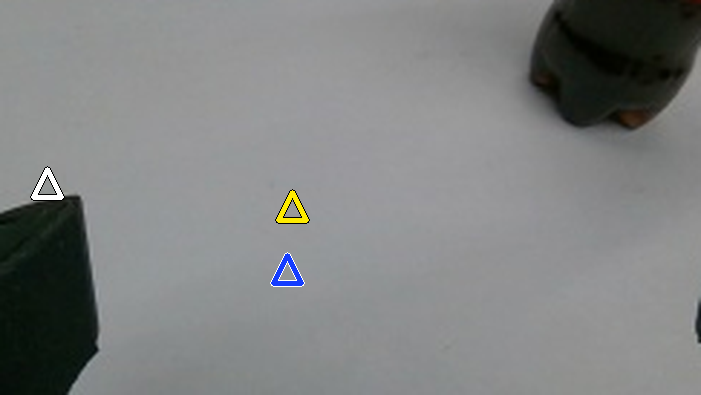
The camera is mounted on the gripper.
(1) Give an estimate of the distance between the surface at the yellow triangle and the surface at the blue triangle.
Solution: approx 25 mm
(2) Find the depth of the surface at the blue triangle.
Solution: The camera is 194 mm from the surface at the blue triangle.
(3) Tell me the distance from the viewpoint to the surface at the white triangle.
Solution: It's about 198 mm away.
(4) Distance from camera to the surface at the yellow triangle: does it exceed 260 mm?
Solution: nope
